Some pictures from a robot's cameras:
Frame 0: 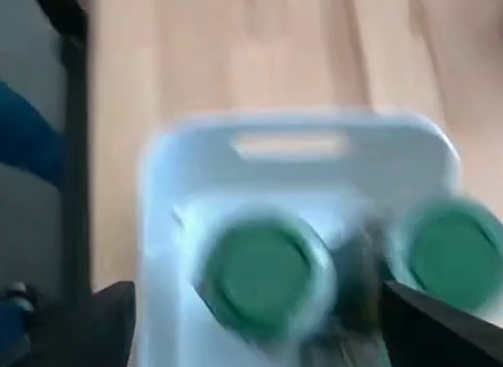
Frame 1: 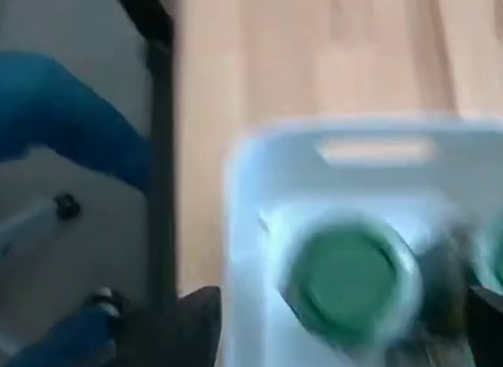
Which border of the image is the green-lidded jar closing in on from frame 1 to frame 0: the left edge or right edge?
left edge

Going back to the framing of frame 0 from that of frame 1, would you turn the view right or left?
right

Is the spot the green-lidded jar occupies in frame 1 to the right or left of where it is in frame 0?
right

